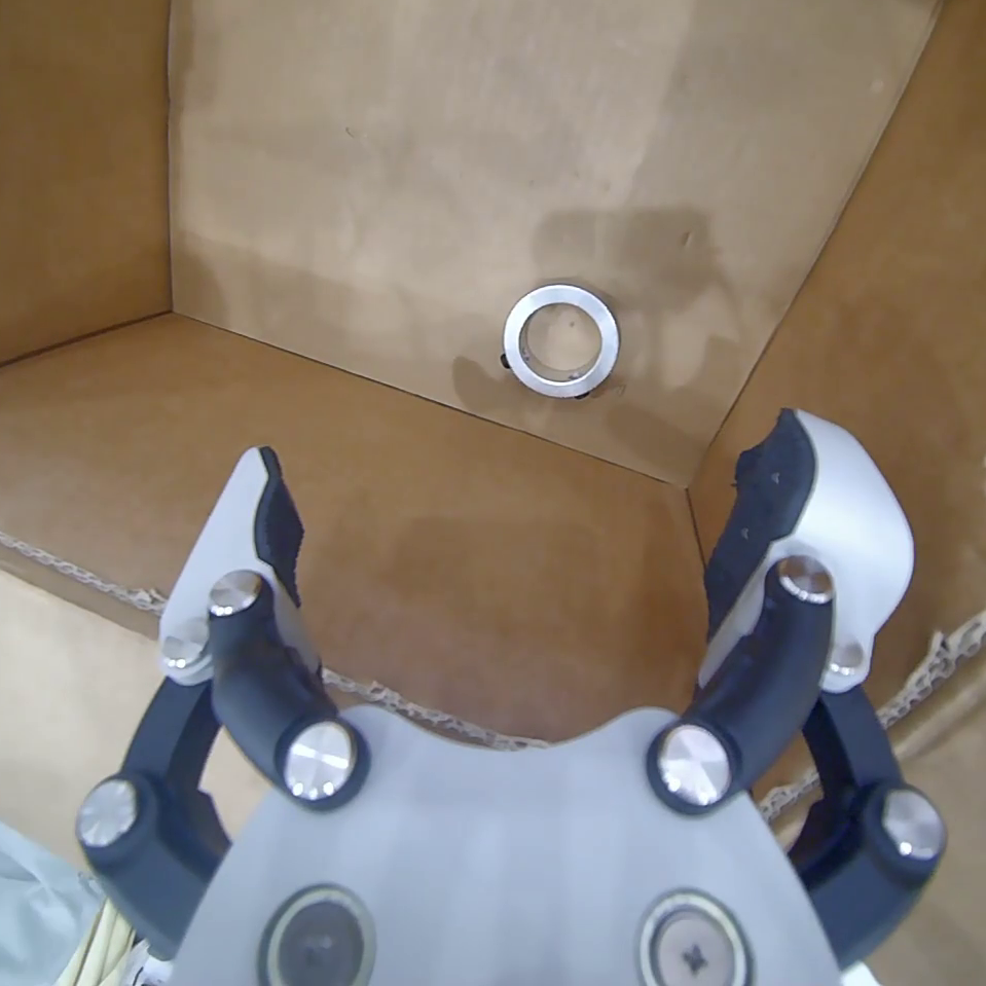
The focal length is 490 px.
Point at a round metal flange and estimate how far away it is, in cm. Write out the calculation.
Location: (555, 385)
Edge pixels: (504, 340), (619, 340)
Apparent span = 619 - 504 = 115 px
True span ≈ 5.0 cm
Distance from the camera = focal length · true span / apparent span = 490 · 5.0 / 115 = 21.3 cm
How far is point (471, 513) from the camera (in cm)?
19.0
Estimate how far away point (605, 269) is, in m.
0.207
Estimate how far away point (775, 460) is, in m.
0.090
